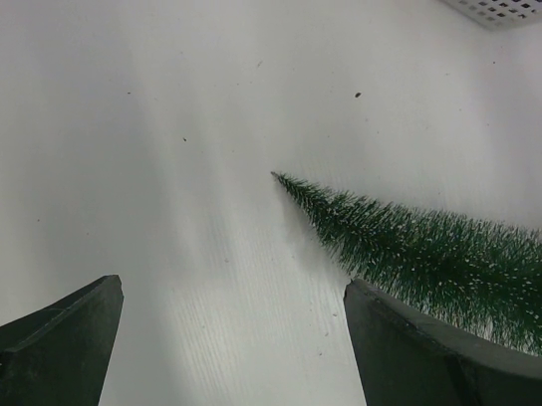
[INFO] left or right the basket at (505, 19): Right.
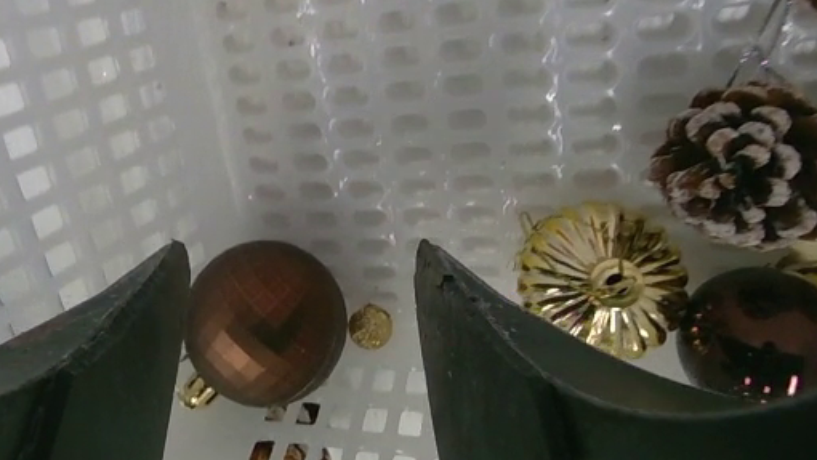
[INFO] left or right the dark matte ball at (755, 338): Right.
